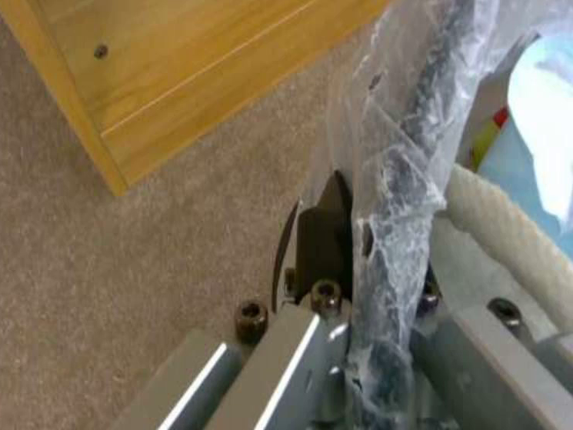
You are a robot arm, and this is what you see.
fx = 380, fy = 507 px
**does the spot at 511,361 exceed 0.03m in distance from the camera
Yes or no?**
yes

**what is distance of the spot at 163,188 to the camera
Report lengths in meters.**
approx. 0.437m

**Find the distance between the spot at 194,122 and the camera. Report lengths in meters.**
approx. 0.431m

